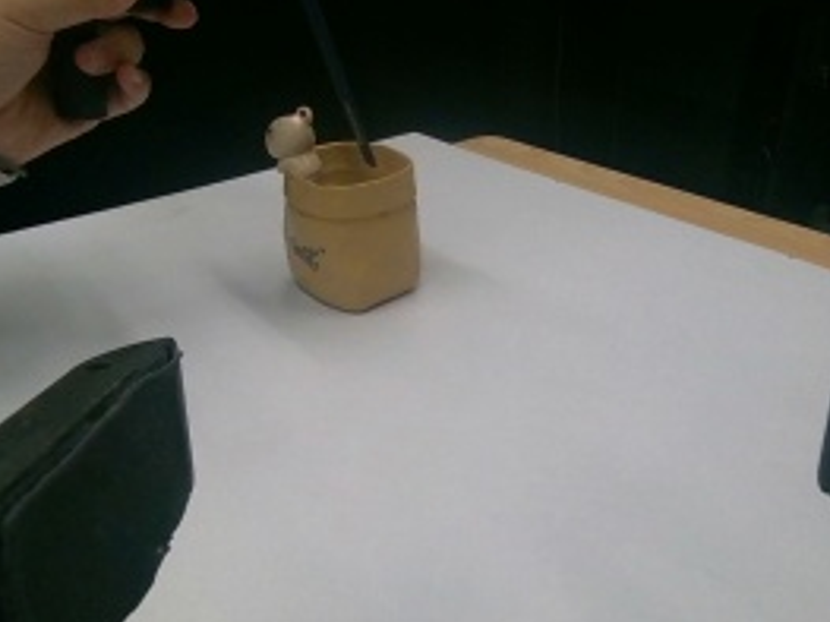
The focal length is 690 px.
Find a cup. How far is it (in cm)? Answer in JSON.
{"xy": [351, 206], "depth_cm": 36.1}
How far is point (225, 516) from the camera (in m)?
0.26
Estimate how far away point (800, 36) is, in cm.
140.7
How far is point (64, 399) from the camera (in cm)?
7.5
